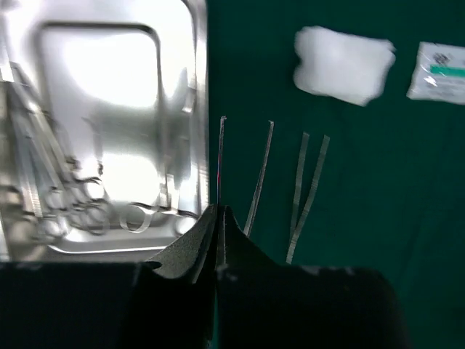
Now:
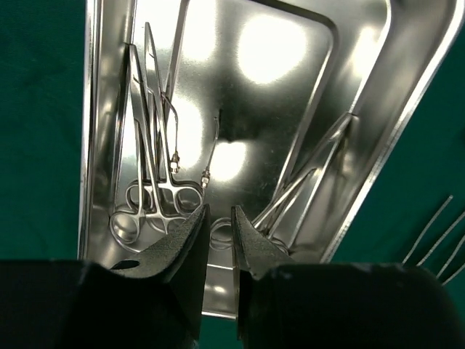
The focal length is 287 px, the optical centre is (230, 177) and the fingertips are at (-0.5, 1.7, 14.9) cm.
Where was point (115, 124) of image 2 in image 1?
[13, 145]
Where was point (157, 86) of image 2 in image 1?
[37, 108]
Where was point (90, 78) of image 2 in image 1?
out of view
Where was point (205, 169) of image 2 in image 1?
[98, 164]
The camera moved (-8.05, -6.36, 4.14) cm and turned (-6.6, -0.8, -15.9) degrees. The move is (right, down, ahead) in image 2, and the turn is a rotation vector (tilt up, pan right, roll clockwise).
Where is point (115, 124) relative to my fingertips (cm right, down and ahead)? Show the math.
In image 1: (13, 145)
Lens distortion: small
With the camera's turn undone = (13, 145) rotated by (6.6, 0.8, 15.9) degrees = (34, 52)
Shift in x = 34 - 115 = -81 px
Pixels from centre = 34 - 230 = -196 px
Depth = (focal length * move right - pixels from centre * move ahead) / shift = (287 * (-8.05) - (-196) * 4.14) / (-81) = (-2310.35 - (-811.44)) / (-81) = -1498.91 / (-81) = 18.5 cm
Right of the camera = (x - centre x) * depth / focal length = (115 - 230) * 18.5 / 287 = -7.4 cm
Down from the camera = (y - centre y) * depth / focal length = (124 - 177) * 18.5 / 287 = -3.4 cm
From the fingertips = (right, down, depth) - fingertips = (-7.4, -3.4, 18.5) - (-0.5, 1.7, 14.9) = (-6.9, -5.1, 3.6) cm
Between the fingers? no
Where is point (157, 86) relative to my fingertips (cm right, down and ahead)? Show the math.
In image 1: (37, 108)
Lens distortion: small
With the camera's turn undone = (37, 108) rotated by (6.6, 0.8, 15.9) degrees = (66, 21)
Shift in x = 66 - 157 = -91 px
Pixels from centre = 66 - 230 = -164 px
Depth = (focal length * move right - pixels from centre * move ahead) / shift = (287 * (-8.05) - (-164) * 4.14) / (-91) = (-2310.35 - (-678.96)) / (-91) = -1631.39 / (-91) = 17.9 cm
Right of the camera = (x - centre x) * depth / focal length = (157 - 230) * 17.9 / 287 = -4.6 cm
Down from the camera = (y - centre y) * depth / focal length = (86 - 177) * 17.9 / 287 = -5.7 cm
From the fingertips = (right, down, depth) - fingertips = (-4.6, -5.7, 17.9) - (-0.5, 1.7, 14.9) = (-4.1, -7.4, 3.0) cm
Between the fingers? no
